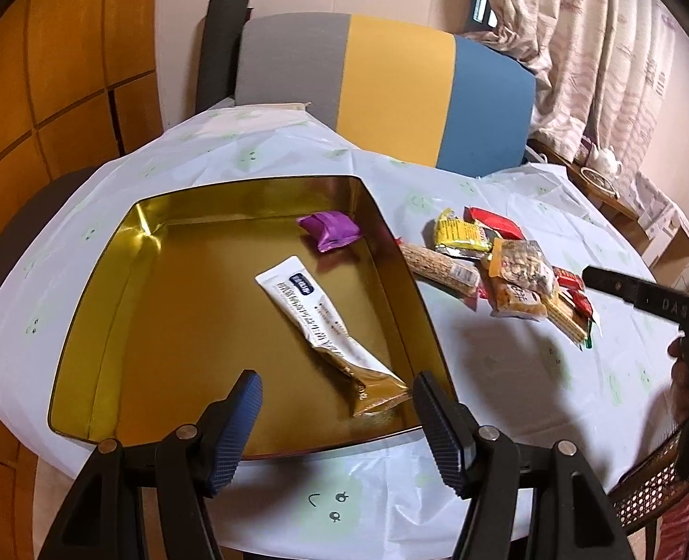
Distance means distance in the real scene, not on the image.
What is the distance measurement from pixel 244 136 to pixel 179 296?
36.8 cm

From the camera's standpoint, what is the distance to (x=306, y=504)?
137mm

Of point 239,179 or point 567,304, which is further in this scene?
point 239,179

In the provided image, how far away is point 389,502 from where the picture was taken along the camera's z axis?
0.142 m

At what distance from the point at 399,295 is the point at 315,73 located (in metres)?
0.913

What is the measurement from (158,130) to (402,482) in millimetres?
1586

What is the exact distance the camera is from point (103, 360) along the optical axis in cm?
18.0

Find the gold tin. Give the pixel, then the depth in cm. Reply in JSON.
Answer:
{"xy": [103, 316], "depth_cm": 19.2}

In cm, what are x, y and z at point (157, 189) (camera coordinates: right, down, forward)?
(-28.4, -14.3, 36.1)

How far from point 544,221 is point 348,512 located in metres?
0.553

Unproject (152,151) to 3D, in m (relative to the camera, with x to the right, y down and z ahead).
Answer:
(-0.411, -0.286, 0.479)

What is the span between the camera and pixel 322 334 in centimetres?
20.8

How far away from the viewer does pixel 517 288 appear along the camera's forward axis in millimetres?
254

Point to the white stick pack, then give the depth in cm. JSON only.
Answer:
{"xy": [329, 330], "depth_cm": 20.8}

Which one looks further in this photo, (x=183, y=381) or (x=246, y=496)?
(x=183, y=381)

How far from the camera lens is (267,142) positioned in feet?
1.491

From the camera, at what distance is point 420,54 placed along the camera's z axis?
2.400 feet

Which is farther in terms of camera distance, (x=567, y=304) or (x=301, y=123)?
(x=301, y=123)

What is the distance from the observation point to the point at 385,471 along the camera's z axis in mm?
157
